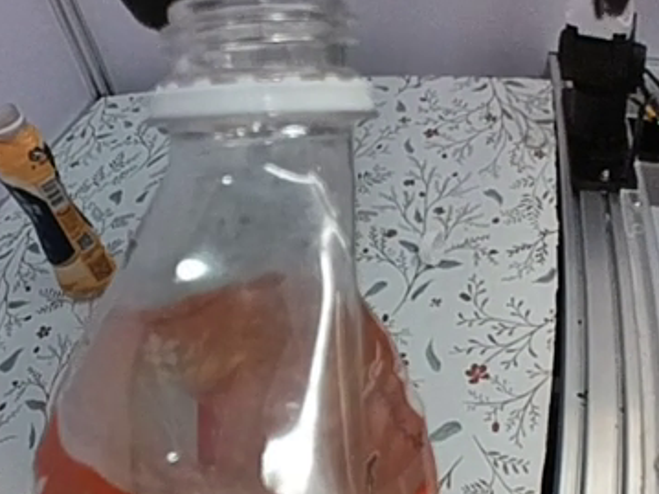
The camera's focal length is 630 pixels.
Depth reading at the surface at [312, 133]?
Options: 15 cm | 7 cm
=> 7 cm
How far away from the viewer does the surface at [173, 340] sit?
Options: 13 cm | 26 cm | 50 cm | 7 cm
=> 7 cm
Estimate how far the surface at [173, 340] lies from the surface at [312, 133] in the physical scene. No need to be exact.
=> 3 cm
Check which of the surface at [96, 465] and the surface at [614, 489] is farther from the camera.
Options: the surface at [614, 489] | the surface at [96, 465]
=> the surface at [614, 489]
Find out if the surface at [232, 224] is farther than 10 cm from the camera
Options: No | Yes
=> No
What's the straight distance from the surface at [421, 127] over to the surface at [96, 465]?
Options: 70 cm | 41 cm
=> 70 cm
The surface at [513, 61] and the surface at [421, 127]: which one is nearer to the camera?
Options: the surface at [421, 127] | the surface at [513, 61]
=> the surface at [421, 127]
